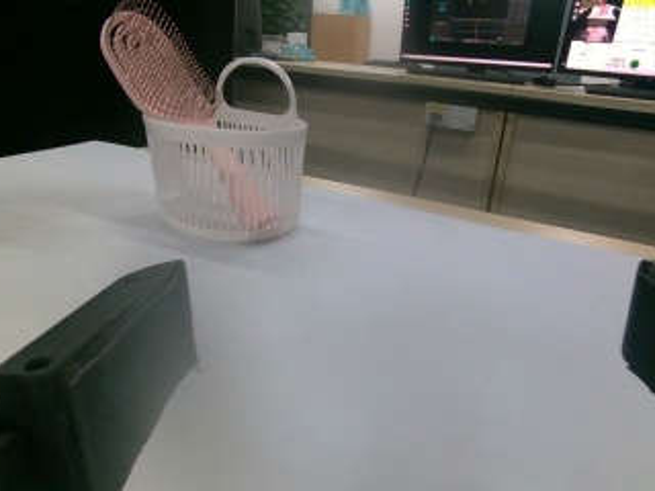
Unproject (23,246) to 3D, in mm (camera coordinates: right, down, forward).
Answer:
(-230, 1, 358)

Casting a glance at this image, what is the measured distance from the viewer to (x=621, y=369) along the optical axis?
0.24 metres

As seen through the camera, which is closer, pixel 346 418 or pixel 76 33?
pixel 346 418

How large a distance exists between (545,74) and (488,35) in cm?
26.5

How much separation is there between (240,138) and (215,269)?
98 millimetres

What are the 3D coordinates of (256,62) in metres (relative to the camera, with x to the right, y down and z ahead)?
(-0.061, -0.160, 0.393)

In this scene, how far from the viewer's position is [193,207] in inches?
14.36

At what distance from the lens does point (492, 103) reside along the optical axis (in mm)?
1382

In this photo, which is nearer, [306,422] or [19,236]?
[306,422]

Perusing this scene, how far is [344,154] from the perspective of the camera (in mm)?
1701

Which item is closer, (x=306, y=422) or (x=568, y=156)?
(x=306, y=422)

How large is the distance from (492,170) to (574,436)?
139.0 cm

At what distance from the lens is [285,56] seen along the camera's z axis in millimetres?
1969

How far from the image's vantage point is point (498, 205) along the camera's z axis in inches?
59.66

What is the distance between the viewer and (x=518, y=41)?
159.5 cm

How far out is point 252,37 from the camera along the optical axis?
2.12 m

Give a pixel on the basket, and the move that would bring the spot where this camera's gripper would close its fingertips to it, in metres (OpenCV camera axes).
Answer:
(226, 185), offset (-0.095, -0.054, 0.236)

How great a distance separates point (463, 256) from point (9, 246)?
356 mm
